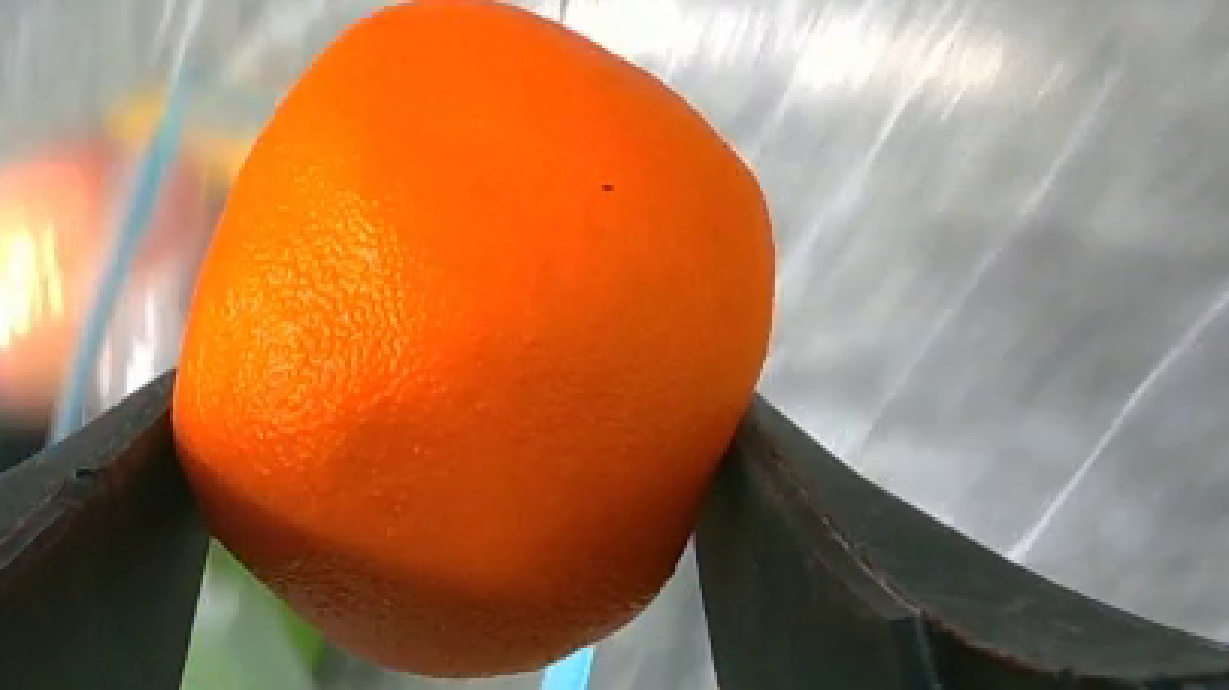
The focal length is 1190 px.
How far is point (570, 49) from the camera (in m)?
0.130
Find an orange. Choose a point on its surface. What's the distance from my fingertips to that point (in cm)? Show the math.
Where the fingertips would meet: pixel (449, 401), depth ≈ 14.9 cm
Orange: pixel (470, 328), depth ≈ 11.2 cm
Forward = object depth − fingertip depth = 11.2 − 14.9 = -3.7 cm
Right of the fingertips ≈ 0.3 cm
Down from the fingertips ≈ -1.1 cm
Straight-line distance = √(forward² + right² + down²) = √((-3.7)² + 0.3² + (-1.1)²) = 3.9 cm
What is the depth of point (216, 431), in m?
0.119
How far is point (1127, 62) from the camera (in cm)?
23.9
